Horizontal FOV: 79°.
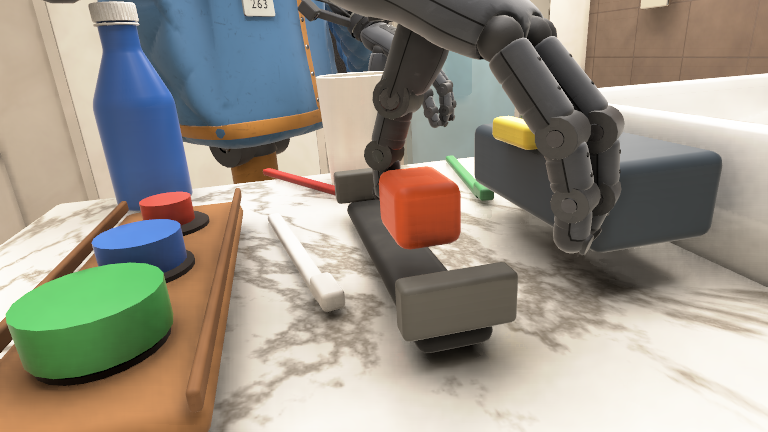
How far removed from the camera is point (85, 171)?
9.701ft

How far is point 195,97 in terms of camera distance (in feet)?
2.479

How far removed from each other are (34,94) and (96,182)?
0.604m

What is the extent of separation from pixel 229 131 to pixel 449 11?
0.679 m

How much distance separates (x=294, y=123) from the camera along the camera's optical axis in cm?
88.1

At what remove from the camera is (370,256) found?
323 millimetres

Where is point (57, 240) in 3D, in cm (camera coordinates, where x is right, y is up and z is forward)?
(-29.2, -2.2, 41.8)

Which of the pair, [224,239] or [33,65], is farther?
[33,65]

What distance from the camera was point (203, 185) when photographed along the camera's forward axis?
3.147m

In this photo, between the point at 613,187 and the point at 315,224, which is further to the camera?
the point at 315,224

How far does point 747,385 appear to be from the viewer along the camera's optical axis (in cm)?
19.9

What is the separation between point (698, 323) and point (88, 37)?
3.315 metres

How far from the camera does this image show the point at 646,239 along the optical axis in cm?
26.2

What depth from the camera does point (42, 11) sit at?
8.683ft

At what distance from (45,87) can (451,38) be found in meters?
3.397

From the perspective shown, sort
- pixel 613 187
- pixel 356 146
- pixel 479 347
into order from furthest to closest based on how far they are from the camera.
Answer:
pixel 356 146
pixel 479 347
pixel 613 187

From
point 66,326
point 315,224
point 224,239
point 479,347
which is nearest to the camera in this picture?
point 66,326

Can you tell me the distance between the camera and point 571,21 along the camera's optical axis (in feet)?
11.241

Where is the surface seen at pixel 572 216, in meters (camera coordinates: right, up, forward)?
(0.075, 0.000, 0.187)

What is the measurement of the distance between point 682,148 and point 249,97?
0.699 meters

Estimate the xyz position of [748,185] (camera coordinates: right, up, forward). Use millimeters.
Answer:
(215, 18, 276)

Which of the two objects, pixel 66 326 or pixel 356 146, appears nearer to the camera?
pixel 66 326

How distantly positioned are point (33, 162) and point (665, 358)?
3573 millimetres
